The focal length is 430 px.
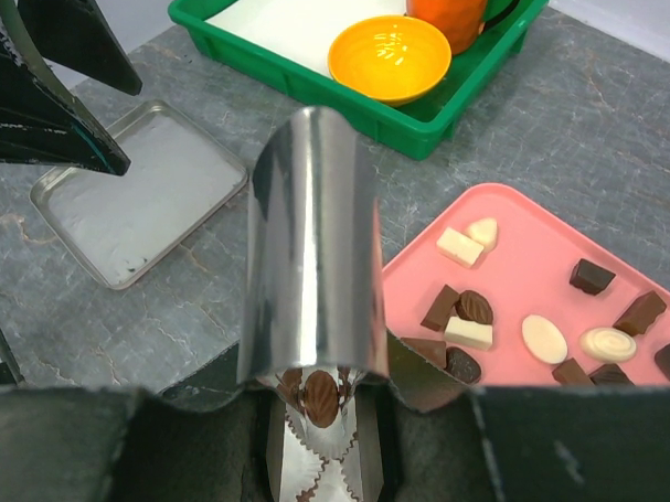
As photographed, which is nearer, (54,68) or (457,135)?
(457,135)

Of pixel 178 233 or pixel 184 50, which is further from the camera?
pixel 184 50

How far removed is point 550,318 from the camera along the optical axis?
0.35 metres

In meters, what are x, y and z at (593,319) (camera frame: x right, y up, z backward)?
(0.209, -0.055, -0.351)

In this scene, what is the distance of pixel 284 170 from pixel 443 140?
397 millimetres

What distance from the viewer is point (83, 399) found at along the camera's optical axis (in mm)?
33

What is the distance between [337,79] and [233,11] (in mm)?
233

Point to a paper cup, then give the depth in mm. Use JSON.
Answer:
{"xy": [320, 469], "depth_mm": 294}

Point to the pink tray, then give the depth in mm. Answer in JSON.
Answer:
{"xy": [517, 220], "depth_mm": 396}

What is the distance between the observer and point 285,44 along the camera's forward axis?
52.6 cm

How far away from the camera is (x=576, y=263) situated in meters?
0.37

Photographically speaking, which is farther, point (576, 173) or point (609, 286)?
point (576, 173)

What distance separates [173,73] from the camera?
1.779 feet

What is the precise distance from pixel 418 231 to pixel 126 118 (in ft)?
1.20

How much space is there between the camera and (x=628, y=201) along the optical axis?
400 millimetres

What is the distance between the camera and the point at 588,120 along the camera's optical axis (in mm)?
447

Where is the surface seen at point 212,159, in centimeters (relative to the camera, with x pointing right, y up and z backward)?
(-13.4, 10.0, -46.9)

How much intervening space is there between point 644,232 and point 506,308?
0.490 ft

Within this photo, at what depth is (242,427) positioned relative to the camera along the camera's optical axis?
0.198 ft
